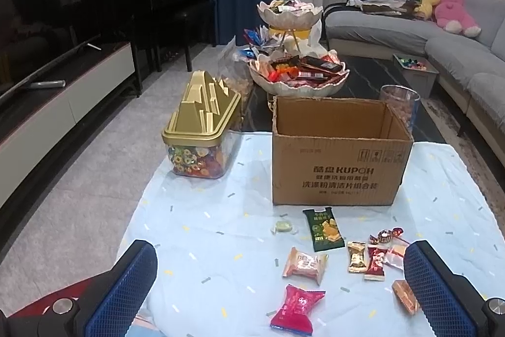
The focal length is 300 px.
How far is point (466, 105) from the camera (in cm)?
142.4
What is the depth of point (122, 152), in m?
1.361
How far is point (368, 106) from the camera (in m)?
0.581
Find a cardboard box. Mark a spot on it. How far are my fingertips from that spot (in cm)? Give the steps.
Where the fingertips would meet: at (279, 235), depth ~ 13.1 cm
Cardboard box: at (336, 150), depth ~ 46.9 cm
Forward = object depth - fingertip depth = 46.9 - 13.1 = 33.8 cm
Right of the fingertips ~ 9.0 cm
Down from the fingertips ~ -4.6 cm
Straight-line distance = sqrt(forward**2 + right**2 + down**2) = sqrt(33.8**2 + 9.0**2 + (-4.6)**2) = 35.3 cm
